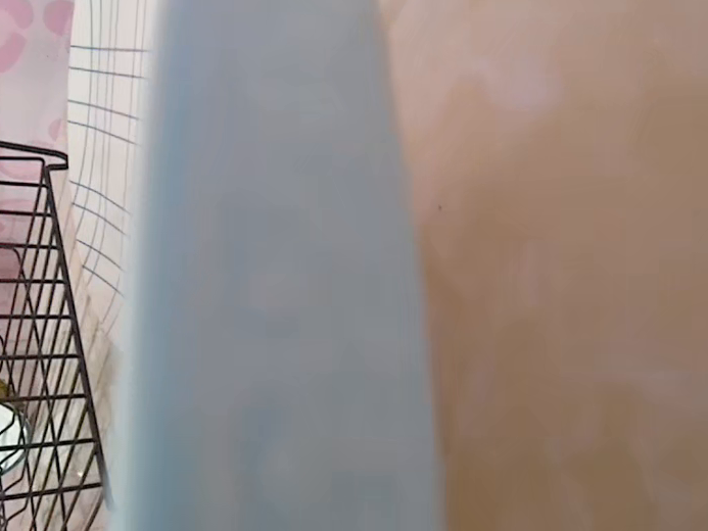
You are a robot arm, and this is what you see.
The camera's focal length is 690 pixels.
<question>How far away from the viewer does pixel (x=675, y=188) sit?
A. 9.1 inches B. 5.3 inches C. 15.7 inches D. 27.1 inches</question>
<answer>B</answer>
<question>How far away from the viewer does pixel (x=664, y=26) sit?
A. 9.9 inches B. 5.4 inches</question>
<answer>B</answer>
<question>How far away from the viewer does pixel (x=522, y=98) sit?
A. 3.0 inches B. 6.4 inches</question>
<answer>B</answer>
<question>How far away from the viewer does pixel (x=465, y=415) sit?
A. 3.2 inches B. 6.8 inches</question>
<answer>B</answer>
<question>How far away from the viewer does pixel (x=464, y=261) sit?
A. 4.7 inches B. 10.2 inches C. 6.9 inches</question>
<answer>C</answer>
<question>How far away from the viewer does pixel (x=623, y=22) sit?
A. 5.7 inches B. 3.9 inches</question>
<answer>A</answer>
